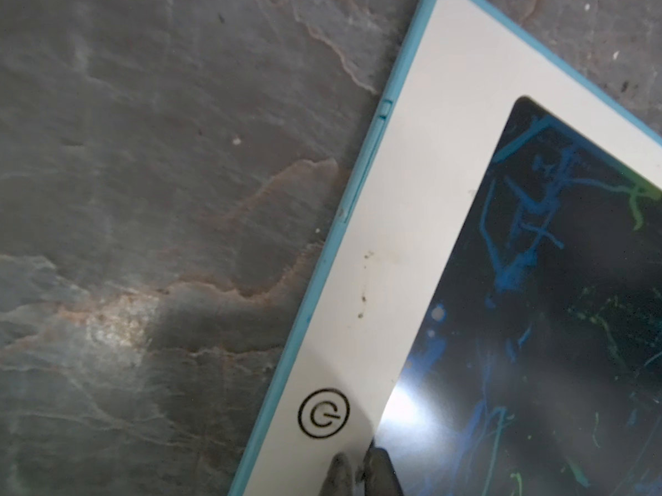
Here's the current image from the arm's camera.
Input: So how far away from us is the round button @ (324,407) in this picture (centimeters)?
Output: 9.2
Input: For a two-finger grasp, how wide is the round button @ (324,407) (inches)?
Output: 0.5
